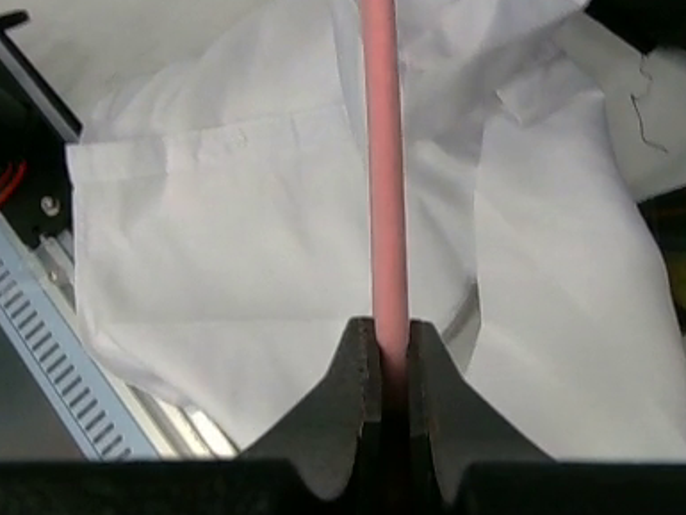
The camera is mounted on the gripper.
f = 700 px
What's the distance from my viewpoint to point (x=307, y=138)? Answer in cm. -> approximately 50.7 centimeters
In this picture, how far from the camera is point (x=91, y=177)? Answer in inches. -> approximately 20.7 inches
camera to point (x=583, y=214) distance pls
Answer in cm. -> approximately 37.5 centimeters
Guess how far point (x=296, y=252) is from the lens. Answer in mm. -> approximately 489 millimeters
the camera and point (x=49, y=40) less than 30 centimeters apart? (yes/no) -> no
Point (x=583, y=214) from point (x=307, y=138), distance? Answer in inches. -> approximately 8.5 inches
